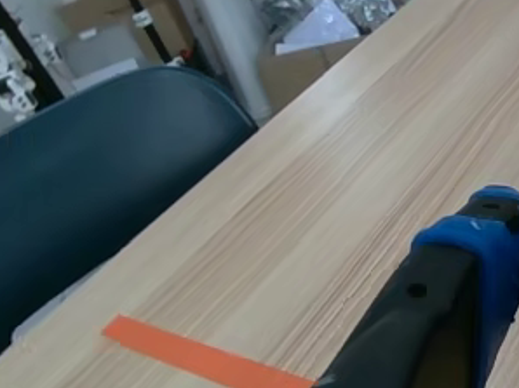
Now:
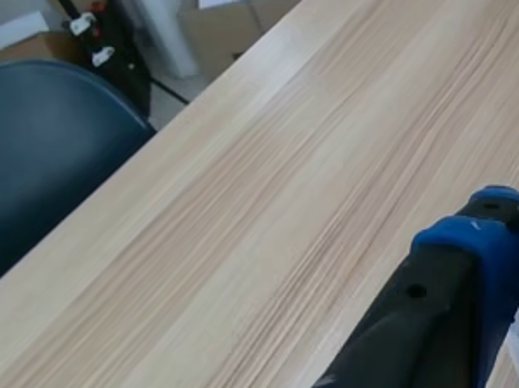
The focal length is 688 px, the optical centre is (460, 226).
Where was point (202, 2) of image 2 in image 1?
[279, 49]
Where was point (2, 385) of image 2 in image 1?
[146, 306]
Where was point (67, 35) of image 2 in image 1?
hidden
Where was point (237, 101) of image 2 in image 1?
[329, 101]
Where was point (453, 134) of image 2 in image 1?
[514, 119]
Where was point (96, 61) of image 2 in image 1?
hidden
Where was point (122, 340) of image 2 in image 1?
[242, 273]
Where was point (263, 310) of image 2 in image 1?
[357, 248]
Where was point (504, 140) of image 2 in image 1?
out of view
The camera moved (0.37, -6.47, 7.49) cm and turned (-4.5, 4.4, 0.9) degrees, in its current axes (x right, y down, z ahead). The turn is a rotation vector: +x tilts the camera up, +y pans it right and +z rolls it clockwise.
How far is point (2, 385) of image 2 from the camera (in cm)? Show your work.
In image 1: (146, 306)
Lens distortion: too large to triangulate
Depth: about 37.0 cm
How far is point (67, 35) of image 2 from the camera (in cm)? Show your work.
In image 1: hidden, so can't triangulate
Depth: about 196.1 cm
